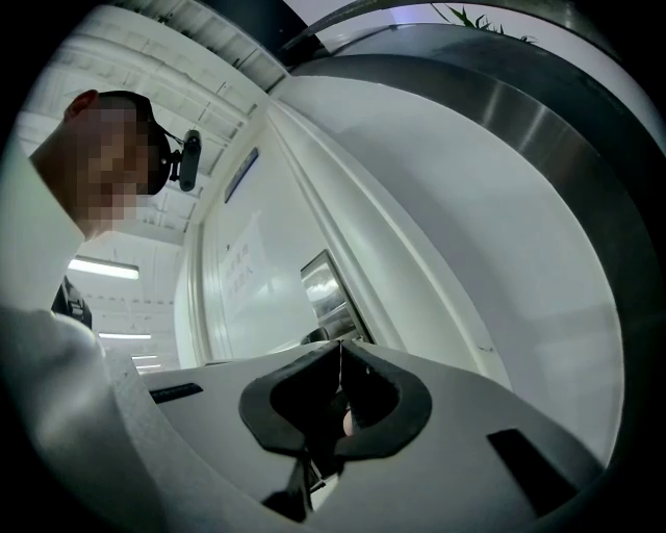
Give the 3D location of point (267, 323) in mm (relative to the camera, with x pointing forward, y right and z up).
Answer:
(337, -153, -136)

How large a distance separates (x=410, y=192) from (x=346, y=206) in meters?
0.09

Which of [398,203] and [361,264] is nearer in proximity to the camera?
[398,203]

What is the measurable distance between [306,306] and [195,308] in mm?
731

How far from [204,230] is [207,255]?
24.9 centimetres

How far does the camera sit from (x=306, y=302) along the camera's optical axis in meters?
0.28

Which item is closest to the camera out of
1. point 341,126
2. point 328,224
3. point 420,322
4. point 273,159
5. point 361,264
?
point 420,322

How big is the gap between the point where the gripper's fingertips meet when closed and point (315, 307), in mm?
160

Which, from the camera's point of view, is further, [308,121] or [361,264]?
[308,121]

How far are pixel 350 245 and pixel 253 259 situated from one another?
0.32 metres

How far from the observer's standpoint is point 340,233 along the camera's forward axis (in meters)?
0.22

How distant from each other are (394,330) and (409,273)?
0.07 meters

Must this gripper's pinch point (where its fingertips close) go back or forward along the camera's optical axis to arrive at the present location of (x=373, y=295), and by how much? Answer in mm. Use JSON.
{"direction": "forward", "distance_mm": 78}

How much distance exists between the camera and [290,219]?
0.34 metres

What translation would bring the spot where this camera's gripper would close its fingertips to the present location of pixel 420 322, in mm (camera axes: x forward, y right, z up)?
(36, 95, -5)

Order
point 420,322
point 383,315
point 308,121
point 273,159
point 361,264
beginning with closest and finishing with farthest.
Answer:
point 420,322
point 383,315
point 361,264
point 308,121
point 273,159

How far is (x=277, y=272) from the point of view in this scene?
34.2cm

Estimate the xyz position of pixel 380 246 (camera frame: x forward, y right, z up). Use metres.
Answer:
(0.176, 0.054, 0.022)

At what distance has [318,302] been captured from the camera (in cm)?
26.1

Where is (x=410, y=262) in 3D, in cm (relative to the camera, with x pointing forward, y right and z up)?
(15.0, 7.8, 0.2)

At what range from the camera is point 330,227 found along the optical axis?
0.24 m

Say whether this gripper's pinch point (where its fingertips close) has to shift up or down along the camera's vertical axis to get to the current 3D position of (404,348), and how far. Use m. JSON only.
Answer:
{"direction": "down", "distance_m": 0.040}

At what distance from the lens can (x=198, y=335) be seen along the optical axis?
56.5 cm

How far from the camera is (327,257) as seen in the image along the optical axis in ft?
0.87

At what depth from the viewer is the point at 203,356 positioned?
20.68 inches

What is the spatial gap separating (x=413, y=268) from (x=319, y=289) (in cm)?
16.0

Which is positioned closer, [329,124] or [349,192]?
[349,192]
